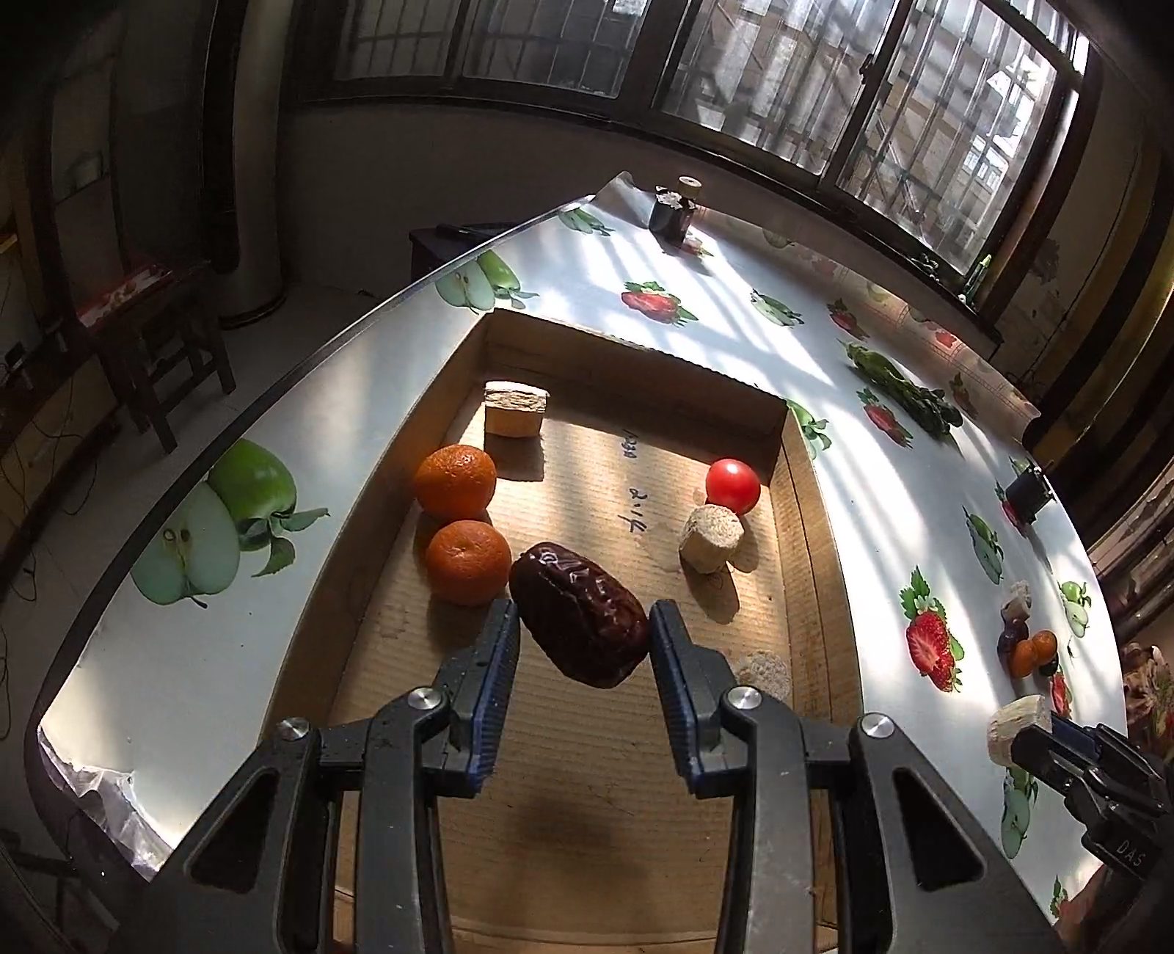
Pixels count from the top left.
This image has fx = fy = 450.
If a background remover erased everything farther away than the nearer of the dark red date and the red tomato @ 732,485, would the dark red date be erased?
no

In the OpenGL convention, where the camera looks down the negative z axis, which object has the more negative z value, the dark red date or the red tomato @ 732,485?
the red tomato

